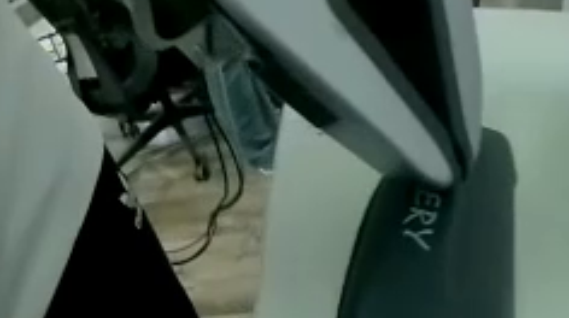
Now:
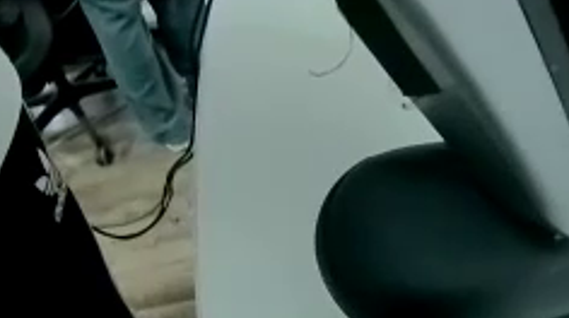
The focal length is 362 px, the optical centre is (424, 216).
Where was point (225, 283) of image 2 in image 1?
[279, 313]
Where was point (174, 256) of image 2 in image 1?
[253, 270]
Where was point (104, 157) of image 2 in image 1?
[202, 174]
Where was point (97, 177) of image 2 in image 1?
[193, 190]
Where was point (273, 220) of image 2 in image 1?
[324, 265]
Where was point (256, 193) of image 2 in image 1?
[314, 241]
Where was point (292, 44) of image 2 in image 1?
hidden
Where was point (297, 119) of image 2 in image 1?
[356, 177]
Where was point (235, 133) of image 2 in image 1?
[303, 187]
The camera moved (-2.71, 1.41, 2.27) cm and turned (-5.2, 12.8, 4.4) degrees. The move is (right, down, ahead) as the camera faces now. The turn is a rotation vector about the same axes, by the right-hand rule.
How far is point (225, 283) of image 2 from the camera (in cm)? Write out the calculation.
Same point in image 1: (279, 313)
Lens distortion: too large to triangulate
Estimated depth: about 13.3 cm
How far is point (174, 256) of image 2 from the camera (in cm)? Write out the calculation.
Same point in image 1: (253, 270)
Lens distortion: too large to triangulate
Estimated depth: about 87.5 cm
